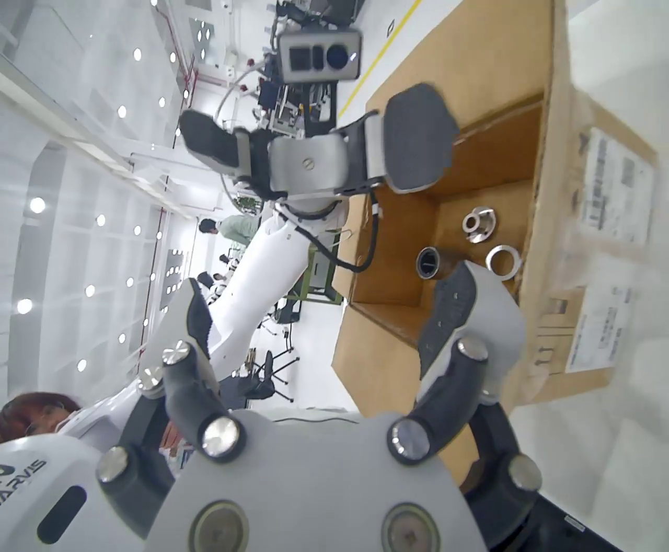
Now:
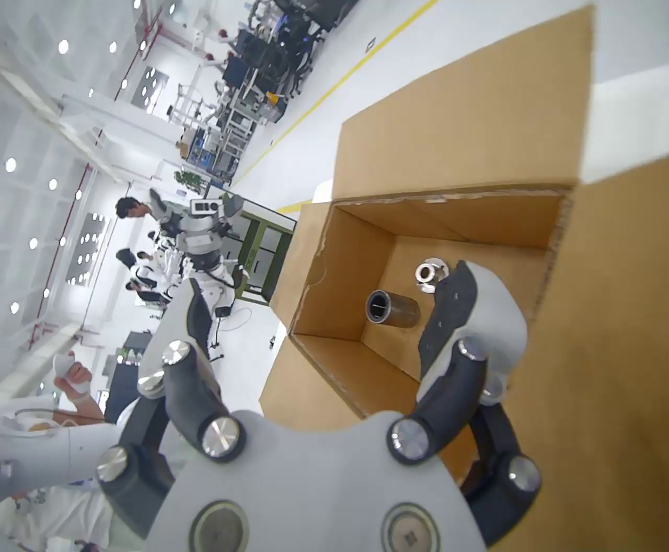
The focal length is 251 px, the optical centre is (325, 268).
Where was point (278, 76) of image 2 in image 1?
[307, 86]
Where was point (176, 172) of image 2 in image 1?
[234, 199]
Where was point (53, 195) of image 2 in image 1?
[139, 239]
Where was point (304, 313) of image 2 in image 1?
[360, 281]
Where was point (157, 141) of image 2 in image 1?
[213, 176]
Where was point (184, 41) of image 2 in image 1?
[219, 80]
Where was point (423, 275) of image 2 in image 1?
[470, 225]
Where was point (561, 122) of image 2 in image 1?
[543, 33]
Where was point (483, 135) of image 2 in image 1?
[481, 68]
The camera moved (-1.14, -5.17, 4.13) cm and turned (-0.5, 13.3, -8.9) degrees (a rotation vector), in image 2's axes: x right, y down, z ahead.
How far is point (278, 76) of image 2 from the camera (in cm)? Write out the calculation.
Match in image 1: (307, 86)
Lens distortion: too large to triangulate
Depth by eye ≈ 378.6 cm
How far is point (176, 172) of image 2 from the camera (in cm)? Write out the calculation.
Match in image 1: (234, 199)
Lens distortion: small
Without the rotation = (234, 199) rotated by (0.5, -13.3, 8.9) degrees = (175, 169)
Parallax in y = 169 - 172 = -3 px, too small to triangulate
Depth by eye ≈ 544.9 cm
